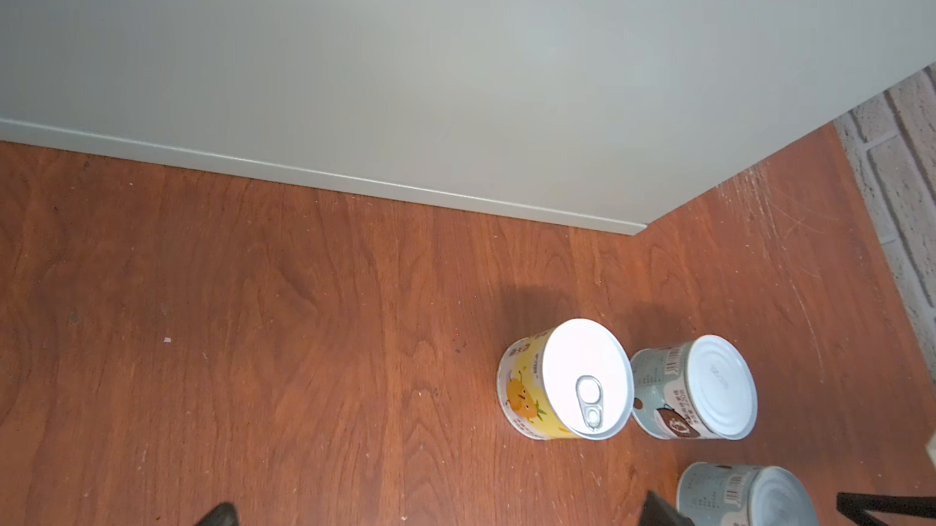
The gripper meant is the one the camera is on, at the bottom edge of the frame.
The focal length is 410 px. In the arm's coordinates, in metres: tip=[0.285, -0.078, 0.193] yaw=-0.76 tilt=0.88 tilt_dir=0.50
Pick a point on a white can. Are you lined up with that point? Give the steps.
White can: pixel (565, 371)
Going straight down, the gripper lands at: (335, 479)
Gap right in the image ~ 0.137 m
Gap up in the image ~ 0.059 m
Image right, in the arm's axes = (cos(yaw), sin(yaw)) = (cos(-0.76), sin(-0.76)) = (0.725, -0.689)
Image up, in the arm's axes = (-sin(yaw), cos(yaw)) = (0.689, 0.725)
Move = gap right * image right + gap up * image up = 0.137 * (0.725, -0.689) + 0.059 * (0.689, 0.725) = (0.140, -0.052) m
New position = tip + move = (0.285, -0.078) + (0.140, -0.052) = (0.425, -0.130) m
Distance to move = sqrt(0.140**2 + (-0.052)**2) = 0.149 m
Lined up (within 0.02 m)? 0.149 >= 0.02, so no
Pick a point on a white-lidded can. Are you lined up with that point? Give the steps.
White-lidded can: pixel (694, 382)
Going straight down, the gripper lands at: (335, 479)
Gap right in the image ~ 0.252 m
Gap up in the image ~ 0.059 m
Image right, in the arm's axes = (cos(yaw), sin(yaw)) = (cos(-0.76), sin(-0.76)) = (0.725, -0.689)
Image up, in the arm's axes = (-sin(yaw), cos(yaw)) = (0.689, 0.725)
Move = gap right * image right + gap up * image up = 0.252 * (0.725, -0.689) + 0.059 * (0.689, 0.725) = (0.223, -0.131) m
New position = tip + move = (0.285, -0.078) + (0.223, -0.131) = (0.508, -0.209) m
Distance to move = sqrt(0.223**2 + (-0.131)**2) = 0.259 m
Lined up (within 0.02 m)? 0.259 >= 0.02, so no
